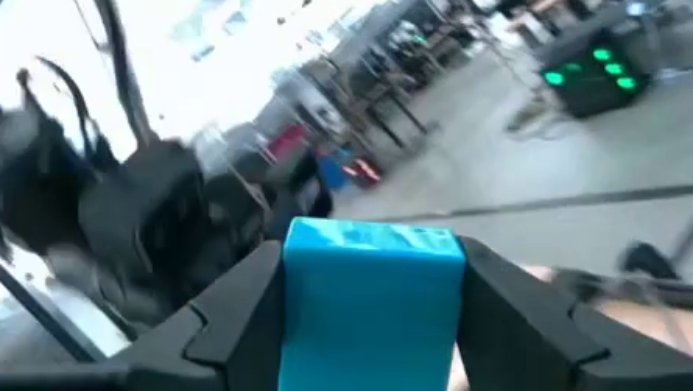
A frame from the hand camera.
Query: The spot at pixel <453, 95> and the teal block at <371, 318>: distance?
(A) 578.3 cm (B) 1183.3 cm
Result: (A) 578.3 cm
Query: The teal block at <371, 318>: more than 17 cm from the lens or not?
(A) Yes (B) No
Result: (B) No
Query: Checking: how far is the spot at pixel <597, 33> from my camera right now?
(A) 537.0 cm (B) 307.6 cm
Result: (B) 307.6 cm
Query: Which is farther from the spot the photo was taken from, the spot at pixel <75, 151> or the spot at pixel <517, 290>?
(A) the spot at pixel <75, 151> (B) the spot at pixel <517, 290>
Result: (A) the spot at pixel <75, 151>
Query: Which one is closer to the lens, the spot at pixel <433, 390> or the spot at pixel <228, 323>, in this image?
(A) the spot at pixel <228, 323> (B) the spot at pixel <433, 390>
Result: (A) the spot at pixel <228, 323>
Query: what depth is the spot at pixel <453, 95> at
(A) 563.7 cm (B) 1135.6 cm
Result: (A) 563.7 cm
